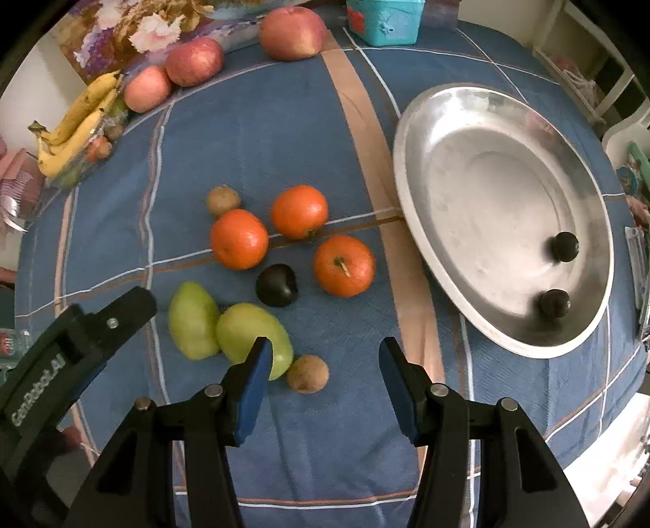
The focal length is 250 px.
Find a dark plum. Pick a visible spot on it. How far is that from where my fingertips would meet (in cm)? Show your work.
Where the fingertips would meet: pixel (325, 347), depth ≈ 12.9 cm
Dark plum: pixel (276, 284), depth ≈ 15.0 cm
Forward = object depth − fingertip depth = 15.0 − 12.9 = 2.1 cm
Right of the fingertips ≈ -3.0 cm
Down from the fingertips ≈ -3.3 cm
Straight-line distance = √(forward² + right² + down²) = √(2.1² + (-3.0)² + (-3.3)²) = 4.9 cm
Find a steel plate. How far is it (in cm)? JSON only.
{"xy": [447, 134], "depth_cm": 16.8}
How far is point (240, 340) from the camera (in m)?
0.133
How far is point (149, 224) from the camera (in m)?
0.189
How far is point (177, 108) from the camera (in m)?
0.211
